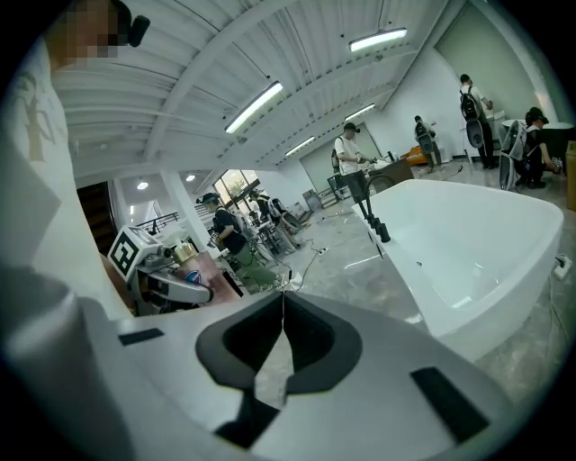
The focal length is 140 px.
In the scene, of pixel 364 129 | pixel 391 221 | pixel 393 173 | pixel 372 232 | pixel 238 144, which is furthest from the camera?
pixel 364 129

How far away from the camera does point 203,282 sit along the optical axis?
18.2 centimetres

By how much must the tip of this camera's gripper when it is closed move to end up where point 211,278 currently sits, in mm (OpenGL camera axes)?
(-115, -30, -86)

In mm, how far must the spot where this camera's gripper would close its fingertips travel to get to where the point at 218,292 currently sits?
144

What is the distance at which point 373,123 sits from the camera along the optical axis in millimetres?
3909

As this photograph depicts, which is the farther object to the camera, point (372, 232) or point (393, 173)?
point (393, 173)

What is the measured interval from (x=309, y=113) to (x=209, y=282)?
4.628 metres

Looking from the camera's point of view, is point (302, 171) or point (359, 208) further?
point (302, 171)

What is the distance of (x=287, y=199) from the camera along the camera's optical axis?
479.6 centimetres

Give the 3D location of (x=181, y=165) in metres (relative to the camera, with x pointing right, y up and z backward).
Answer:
(-2.172, 1.257, -2.229)

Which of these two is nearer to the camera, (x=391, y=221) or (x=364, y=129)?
(x=391, y=221)

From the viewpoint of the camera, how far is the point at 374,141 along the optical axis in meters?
4.092

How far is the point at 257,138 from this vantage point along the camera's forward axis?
3.355 m

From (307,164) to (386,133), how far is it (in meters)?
3.357

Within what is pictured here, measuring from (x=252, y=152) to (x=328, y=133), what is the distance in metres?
2.762

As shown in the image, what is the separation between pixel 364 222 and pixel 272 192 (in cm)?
427.3

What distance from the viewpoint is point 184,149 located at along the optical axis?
2.109m

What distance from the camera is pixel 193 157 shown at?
249.0 cm

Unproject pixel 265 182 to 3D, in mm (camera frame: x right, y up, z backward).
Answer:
(-794, 1627, -4829)

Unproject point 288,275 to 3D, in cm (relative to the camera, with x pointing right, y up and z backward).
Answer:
(1.3, -73.7, -200.2)

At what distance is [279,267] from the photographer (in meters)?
2.403

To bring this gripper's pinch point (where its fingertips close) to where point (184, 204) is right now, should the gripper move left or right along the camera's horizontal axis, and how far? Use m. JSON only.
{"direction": "left", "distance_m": 1.688}

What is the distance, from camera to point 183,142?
1.908 metres

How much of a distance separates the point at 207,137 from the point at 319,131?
146.70 inches

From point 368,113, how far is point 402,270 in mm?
6209

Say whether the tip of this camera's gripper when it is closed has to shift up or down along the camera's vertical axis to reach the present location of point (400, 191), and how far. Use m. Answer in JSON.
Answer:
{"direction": "up", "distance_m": 0.434}

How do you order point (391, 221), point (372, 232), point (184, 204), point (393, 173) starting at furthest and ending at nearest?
point (184, 204), point (393, 173), point (391, 221), point (372, 232)
